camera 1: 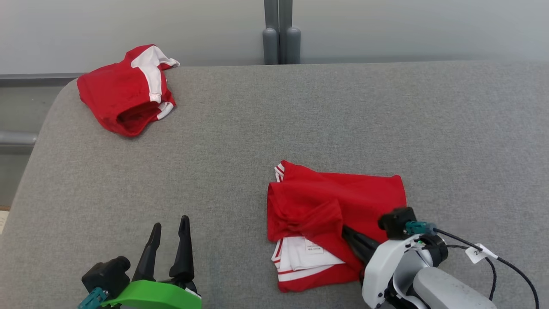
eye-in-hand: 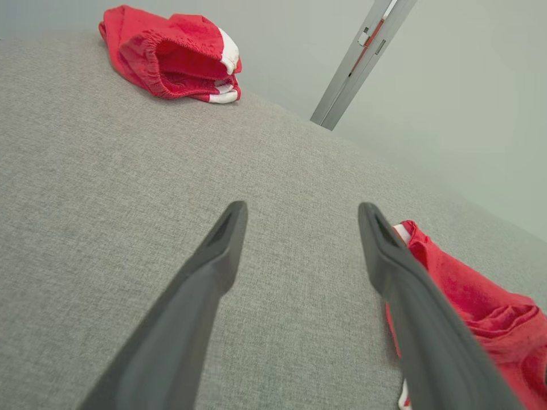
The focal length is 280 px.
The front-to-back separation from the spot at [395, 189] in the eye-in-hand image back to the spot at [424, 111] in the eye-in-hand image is 31.9 centimetres.
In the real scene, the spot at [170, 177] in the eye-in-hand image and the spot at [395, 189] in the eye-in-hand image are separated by 29.2 centimetres, point to point.
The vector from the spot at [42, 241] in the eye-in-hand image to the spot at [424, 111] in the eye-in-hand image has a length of 79.5 centimetres.
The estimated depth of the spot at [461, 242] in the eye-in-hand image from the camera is 34.9 centimetres.
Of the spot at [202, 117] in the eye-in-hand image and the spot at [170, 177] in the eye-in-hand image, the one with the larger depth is the spot at [202, 117] in the eye-in-hand image.
